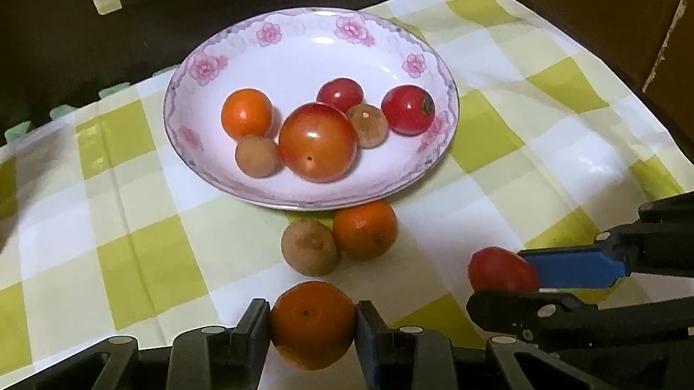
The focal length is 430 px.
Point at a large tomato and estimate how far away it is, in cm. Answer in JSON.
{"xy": [317, 142], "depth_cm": 22.6}
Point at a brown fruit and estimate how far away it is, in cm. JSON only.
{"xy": [309, 248], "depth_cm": 21.0}
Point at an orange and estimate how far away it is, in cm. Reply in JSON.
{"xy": [365, 230], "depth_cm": 21.4}
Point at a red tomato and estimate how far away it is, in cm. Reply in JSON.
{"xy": [502, 269], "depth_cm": 17.0}
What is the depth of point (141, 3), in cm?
27.2
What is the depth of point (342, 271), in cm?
22.8
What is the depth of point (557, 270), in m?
0.167
